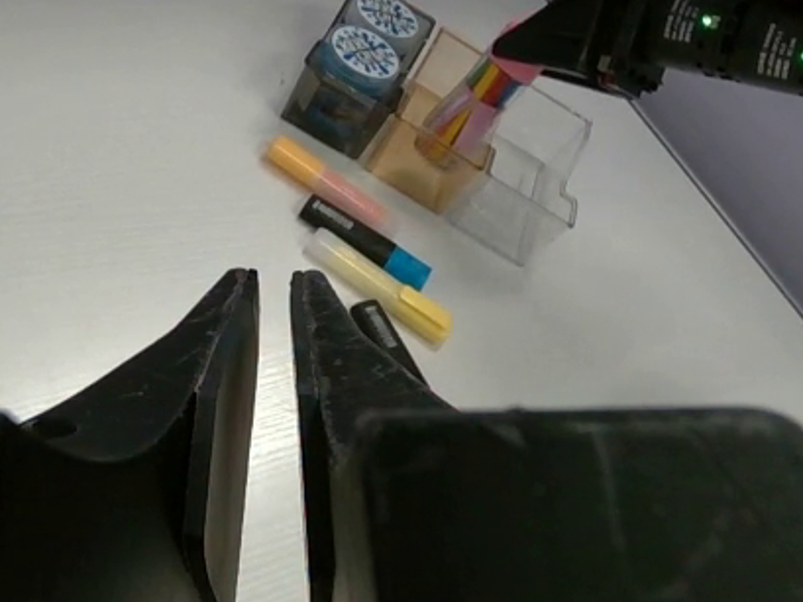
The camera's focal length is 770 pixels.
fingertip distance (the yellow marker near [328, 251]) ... 0.396 m
